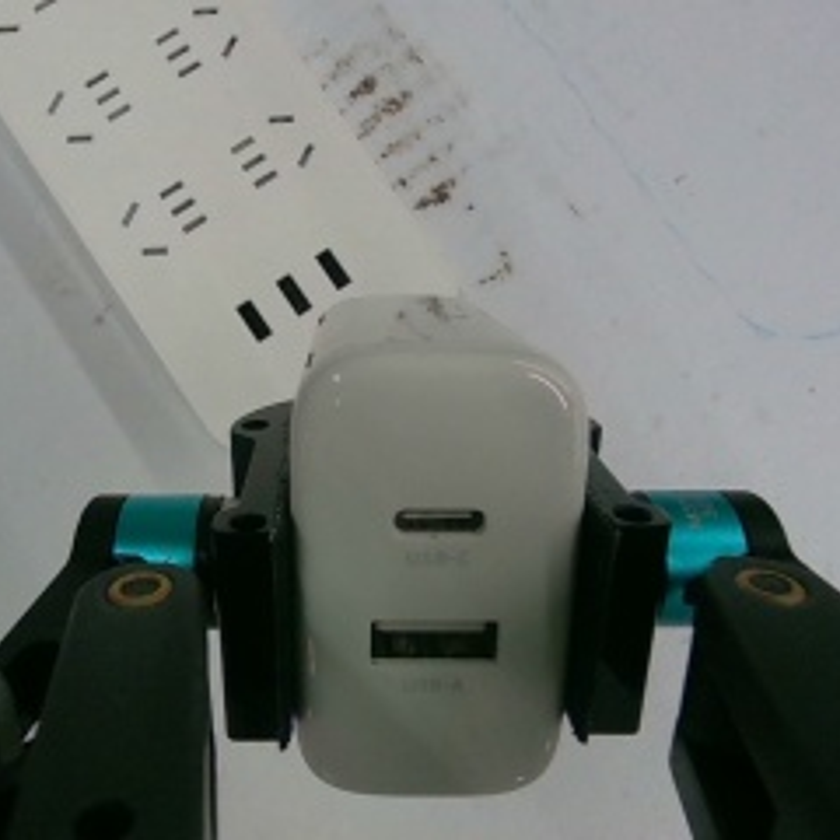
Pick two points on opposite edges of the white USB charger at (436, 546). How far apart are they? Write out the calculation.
Actual span ≈ 2.9 cm
Endpoints: (299, 546), (575, 546)
Apparent span = 575 - 299 = 276 px
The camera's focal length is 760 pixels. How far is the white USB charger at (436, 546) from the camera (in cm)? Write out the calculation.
Distance from the camera = focal length × actual span / apparent span = 760 × 2.9 / 276 = 8.0 cm
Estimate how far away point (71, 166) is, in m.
0.226
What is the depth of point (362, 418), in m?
0.077
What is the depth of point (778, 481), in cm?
25.2
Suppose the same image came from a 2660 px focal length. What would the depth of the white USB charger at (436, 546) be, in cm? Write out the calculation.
Distance from the camera = focal length × actual span / apparent span = 2660 × 2.9 / 276 = 27.9 cm
